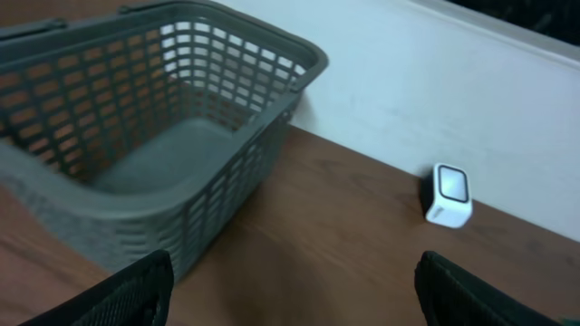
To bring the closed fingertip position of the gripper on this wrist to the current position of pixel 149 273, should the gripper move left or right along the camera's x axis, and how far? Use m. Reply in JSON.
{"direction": "left", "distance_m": 0.040}

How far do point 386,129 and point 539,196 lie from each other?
397 mm

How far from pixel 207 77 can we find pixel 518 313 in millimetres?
642

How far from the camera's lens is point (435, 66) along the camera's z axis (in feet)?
1.968

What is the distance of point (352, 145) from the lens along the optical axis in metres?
0.780

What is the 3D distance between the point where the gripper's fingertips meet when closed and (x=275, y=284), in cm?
41.4

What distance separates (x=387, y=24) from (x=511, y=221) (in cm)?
57.5

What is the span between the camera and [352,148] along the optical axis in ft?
2.580

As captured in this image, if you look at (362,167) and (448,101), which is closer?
(448,101)

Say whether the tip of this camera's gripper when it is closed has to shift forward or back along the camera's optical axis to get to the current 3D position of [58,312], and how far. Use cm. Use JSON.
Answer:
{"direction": "back", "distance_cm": 3.7}

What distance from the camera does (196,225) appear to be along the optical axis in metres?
0.332

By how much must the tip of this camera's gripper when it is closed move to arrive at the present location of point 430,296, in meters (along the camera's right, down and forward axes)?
(0.041, 0.005, -0.010)

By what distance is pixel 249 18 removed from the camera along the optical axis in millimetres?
525

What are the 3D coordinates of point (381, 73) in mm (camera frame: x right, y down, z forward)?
(196, -196, 643)

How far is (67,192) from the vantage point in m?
0.206

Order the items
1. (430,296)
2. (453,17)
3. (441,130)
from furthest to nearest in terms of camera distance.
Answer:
(441,130), (453,17), (430,296)

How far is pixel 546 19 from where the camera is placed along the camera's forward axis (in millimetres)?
508

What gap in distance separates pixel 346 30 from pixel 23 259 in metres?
0.676

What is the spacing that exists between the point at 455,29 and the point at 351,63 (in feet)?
0.679

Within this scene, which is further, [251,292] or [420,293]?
[251,292]

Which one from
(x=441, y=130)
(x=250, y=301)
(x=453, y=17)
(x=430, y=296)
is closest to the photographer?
(x=430, y=296)

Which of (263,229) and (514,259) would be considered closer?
(263,229)

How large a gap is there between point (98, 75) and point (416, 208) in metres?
0.672

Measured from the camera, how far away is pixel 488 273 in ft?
1.951

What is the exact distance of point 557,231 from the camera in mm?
741

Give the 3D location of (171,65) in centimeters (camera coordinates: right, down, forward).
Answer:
(-24.1, -19.5, 58.4)

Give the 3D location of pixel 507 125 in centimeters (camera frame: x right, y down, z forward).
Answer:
(46.2, -8.1, 62.4)
